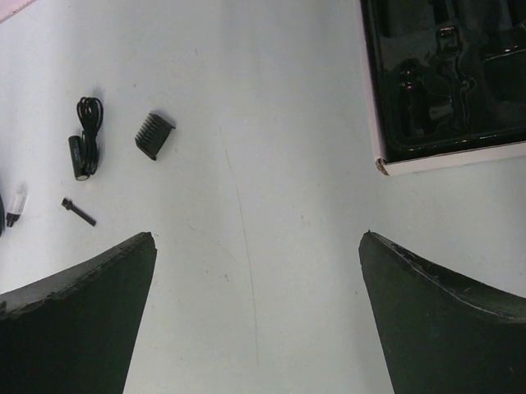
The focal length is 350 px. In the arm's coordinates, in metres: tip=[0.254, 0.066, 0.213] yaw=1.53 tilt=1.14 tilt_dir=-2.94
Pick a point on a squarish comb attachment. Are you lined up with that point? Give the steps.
Squarish comb attachment: pixel (154, 130)
Spot straight below the gripper: (357, 254)
Gap right in the image ≈ -0.240 m
Gap up in the image ≈ 0.156 m
Image right, in the arm's axes = (cos(yaw), sin(yaw)) = (cos(1.53), sin(1.53)) = (0.041, 0.999)
Image up, in the arm's axes = (-sin(yaw), cos(yaw)) = (-0.999, 0.041)
Move = gap right × image right + gap up × image up = -0.240 × (0.041, 0.999) + 0.156 × (-0.999, 0.041) = (-0.166, -0.233) m
Target = tip + move = (0.254, 0.066) + (-0.166, -0.233) = (0.088, -0.167) m
Distance to move = √((-0.166)² + (-0.233)²) = 0.286 m
Lined up (within 0.02 m)? 0.286 ≥ 0.02, so no
